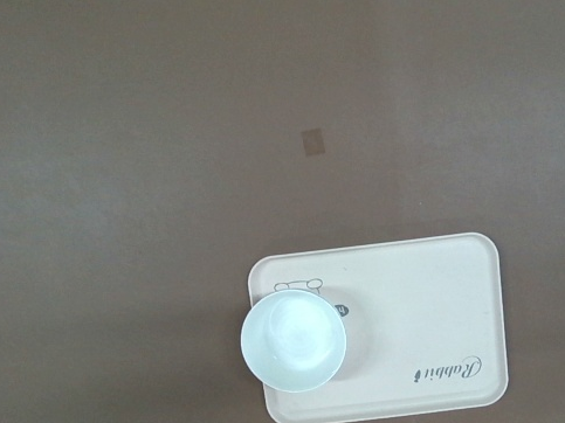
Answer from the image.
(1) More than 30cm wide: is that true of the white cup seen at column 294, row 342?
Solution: No
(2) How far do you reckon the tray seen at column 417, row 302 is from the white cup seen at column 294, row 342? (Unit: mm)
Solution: I get 159mm.
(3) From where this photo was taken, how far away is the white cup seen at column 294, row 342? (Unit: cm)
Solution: I'd estimate 55.5cm.
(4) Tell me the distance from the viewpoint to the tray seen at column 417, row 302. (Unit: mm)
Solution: Depth: 562mm.
